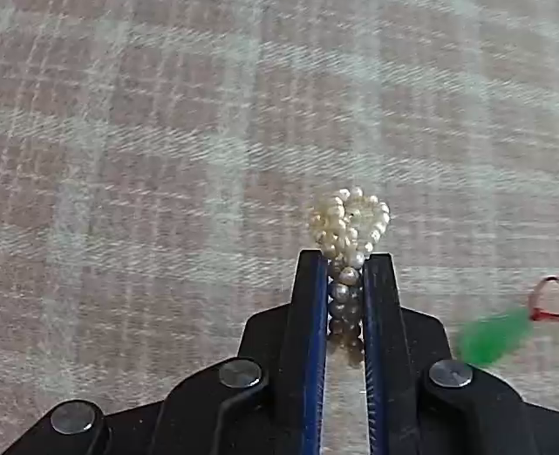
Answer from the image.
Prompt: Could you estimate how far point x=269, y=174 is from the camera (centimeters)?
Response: Point x=269, y=174 appears at a camera distance of 18.0 centimeters.

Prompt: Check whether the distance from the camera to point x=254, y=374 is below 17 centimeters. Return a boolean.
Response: true

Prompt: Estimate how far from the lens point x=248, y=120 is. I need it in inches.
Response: The distance between the lens and point x=248, y=120 is 7.2 inches.

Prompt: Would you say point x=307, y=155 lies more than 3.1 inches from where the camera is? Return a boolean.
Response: true

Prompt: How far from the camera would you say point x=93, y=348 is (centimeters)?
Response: Point x=93, y=348 appears at a camera distance of 15.6 centimeters.

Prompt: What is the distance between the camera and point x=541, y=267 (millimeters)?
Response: Point x=541, y=267 sits 189 millimeters from the camera.

